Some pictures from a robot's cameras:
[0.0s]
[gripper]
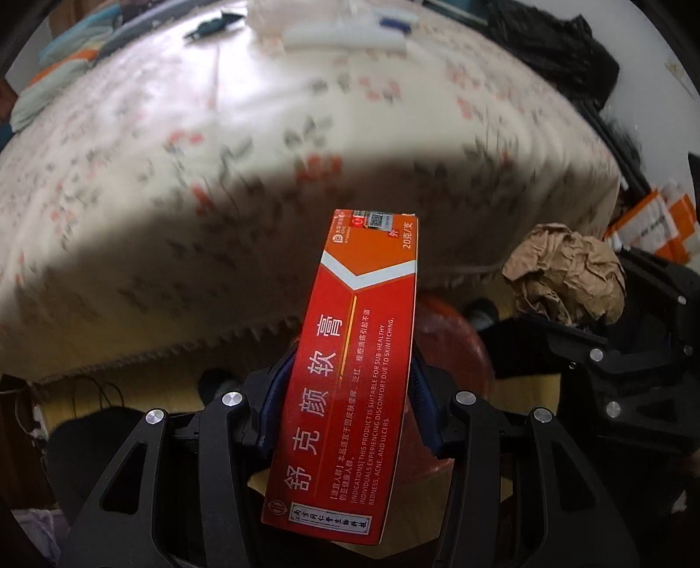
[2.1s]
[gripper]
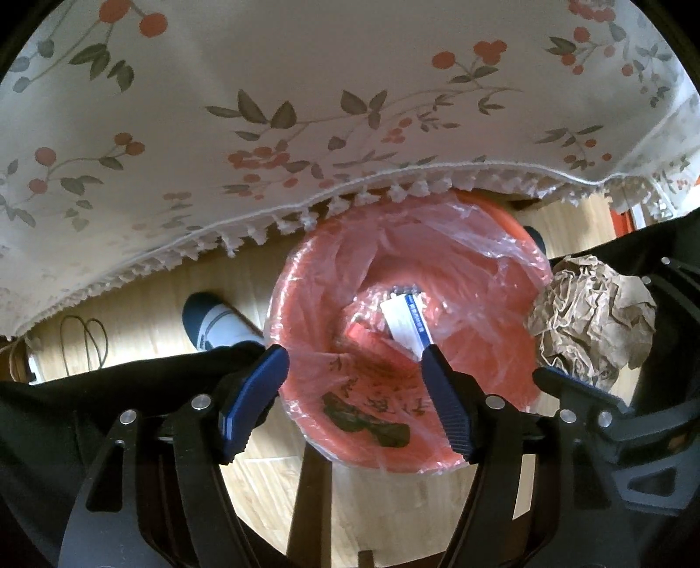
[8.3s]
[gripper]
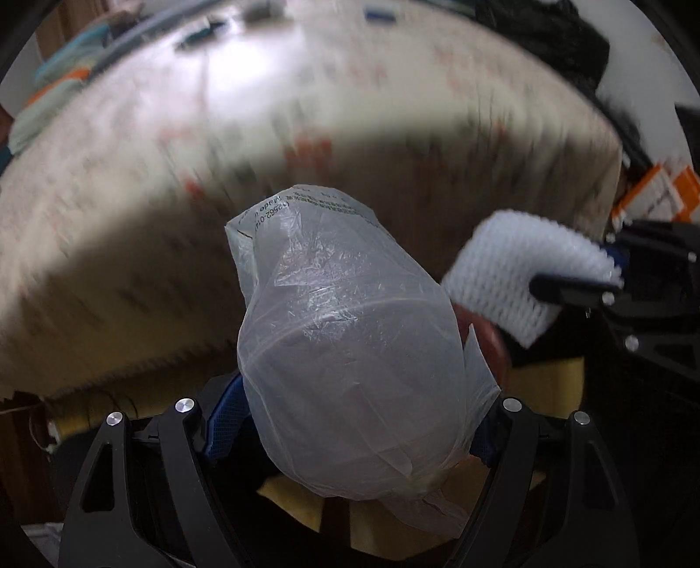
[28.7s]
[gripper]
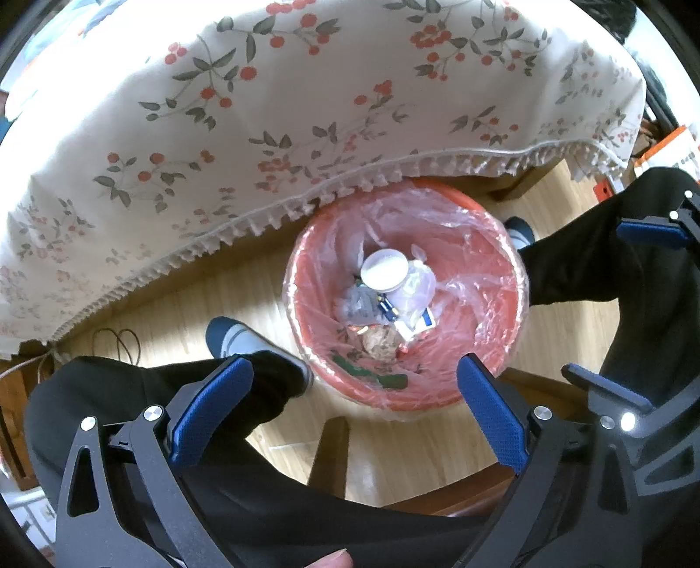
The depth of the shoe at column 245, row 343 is five hundred twenty-three millimetres.
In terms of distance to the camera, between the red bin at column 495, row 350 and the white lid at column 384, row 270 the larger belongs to the white lid.
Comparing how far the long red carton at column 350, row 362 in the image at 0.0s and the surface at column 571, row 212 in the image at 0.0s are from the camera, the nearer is the long red carton at column 350, row 362 in the image at 0.0s.
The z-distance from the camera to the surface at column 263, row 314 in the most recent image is five hundred ninety-six millimetres.
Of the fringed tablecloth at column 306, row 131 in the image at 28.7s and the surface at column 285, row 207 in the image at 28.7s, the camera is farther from the surface at column 285, row 207 in the image at 28.7s.
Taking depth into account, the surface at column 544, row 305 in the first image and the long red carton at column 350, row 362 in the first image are ninety-three millimetres apart.
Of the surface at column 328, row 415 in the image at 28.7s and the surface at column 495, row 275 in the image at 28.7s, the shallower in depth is the surface at column 495, row 275 in the image at 28.7s.
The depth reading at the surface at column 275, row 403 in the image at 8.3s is sixty-five millimetres.
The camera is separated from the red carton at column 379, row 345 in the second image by four hundred twenty-seven millimetres.
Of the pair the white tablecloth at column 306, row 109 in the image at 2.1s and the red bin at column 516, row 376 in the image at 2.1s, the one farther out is the red bin.
